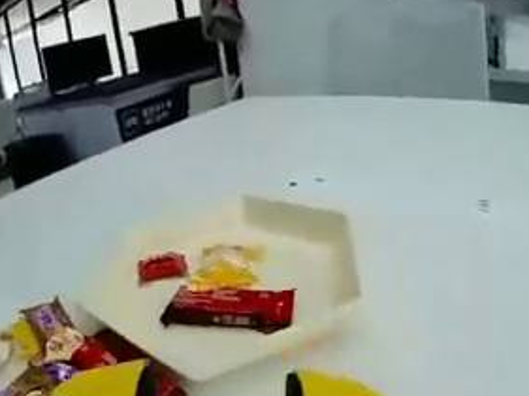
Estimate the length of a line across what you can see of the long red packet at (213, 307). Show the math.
Actual size ~ 8.4 cm
Opposite edges: (169, 305), (293, 312)
Size in pixels = sqrt((293 - 169)**2 + (312 - 305)**2) = 124 px
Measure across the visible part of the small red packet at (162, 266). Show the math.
Actual size ~ 4.1 cm
Opposite edges: (139, 270), (187, 262)
Size in pixels = sqrt((187 - 139)**2 + (270 - 262)**2) = 49 px
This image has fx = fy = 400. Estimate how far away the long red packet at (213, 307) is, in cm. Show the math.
Distance = focal length * actual size / size in pixels = 400 * 8.4 / 124 = 27.1 cm
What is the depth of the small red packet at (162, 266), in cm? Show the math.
Distance = focal length * actual size / size in pixels = 400 * 4.1 / 49 = 33.5 cm
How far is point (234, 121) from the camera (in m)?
0.89
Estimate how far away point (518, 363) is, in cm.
17.0
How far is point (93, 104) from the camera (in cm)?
219.3
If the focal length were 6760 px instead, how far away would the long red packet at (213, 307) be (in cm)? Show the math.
Distance = focal length * actual size / size in pixels = 6760 * 8.4 / 124 = 457.9 cm
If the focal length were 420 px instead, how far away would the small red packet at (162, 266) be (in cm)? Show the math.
Distance = focal length * actual size / size in pixels = 420 * 4.1 / 49 = 35.1 cm
